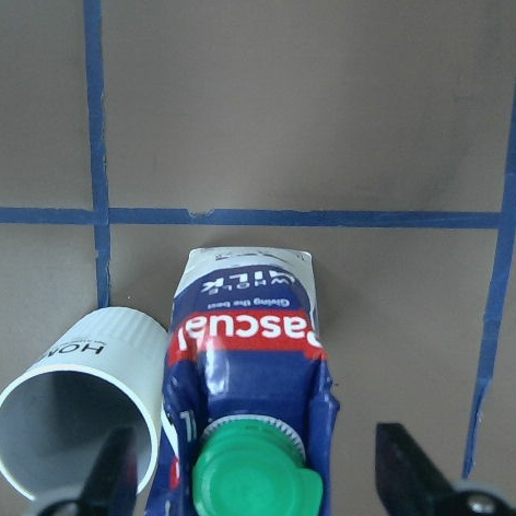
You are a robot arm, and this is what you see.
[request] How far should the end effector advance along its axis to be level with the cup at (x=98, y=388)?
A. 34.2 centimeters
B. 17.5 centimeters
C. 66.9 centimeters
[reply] B
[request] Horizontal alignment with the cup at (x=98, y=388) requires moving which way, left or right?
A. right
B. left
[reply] B
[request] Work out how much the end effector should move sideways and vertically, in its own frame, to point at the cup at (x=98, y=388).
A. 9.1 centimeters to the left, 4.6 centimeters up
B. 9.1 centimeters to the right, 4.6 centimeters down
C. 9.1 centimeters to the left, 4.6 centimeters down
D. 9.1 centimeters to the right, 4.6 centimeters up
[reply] C
